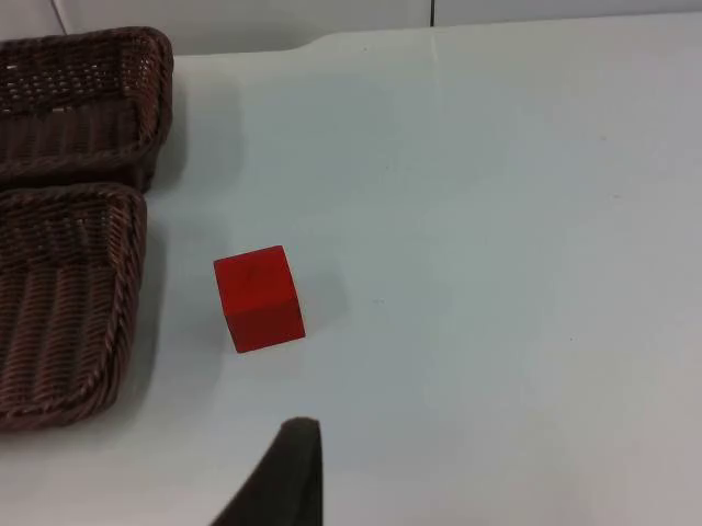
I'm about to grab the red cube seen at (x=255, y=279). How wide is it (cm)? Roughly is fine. About 5 centimeters
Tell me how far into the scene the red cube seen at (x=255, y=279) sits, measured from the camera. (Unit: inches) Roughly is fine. About 18 inches
